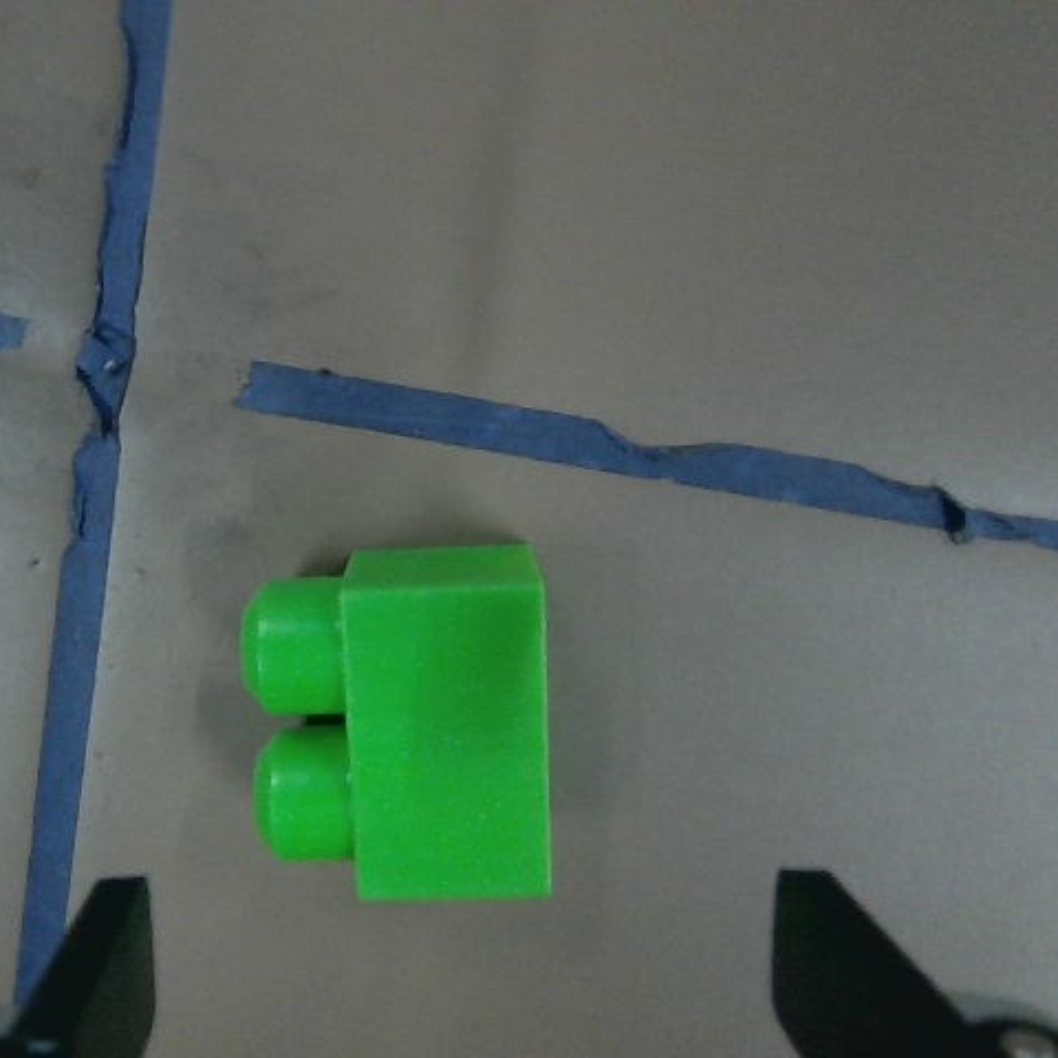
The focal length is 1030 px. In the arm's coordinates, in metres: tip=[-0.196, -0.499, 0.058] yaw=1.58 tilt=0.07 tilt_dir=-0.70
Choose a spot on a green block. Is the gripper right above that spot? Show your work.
Green block: at (417, 787)
Going straight down, the gripper lands at: (451, 807)
Error right in the image ~ -0.006 m
Error up in the image ~ 0.004 m
Image right, in the arm's axes = (cos(yaw), sin(yaw)) = (cos(1.58), sin(1.58)) = (-0.009, 1.000)
Image up, in the arm's axes = (-sin(yaw), cos(yaw)) = (-1.000, -0.009)
Move = error right * image right + error up * image up = -0.006 * (-0.009, 1.000) + 0.004 * (-1.000, -0.009) = (-0.004, -0.006) m
Target = tip + move = (-0.196, -0.499) + (-0.004, -0.006) = (-0.200, -0.505) m
Length of the move = sqrt((-0.004)**2 + (-0.006)**2) = 0.007 m
Lined up (within 0.02 m)? 0.007 < 0.02, so yes
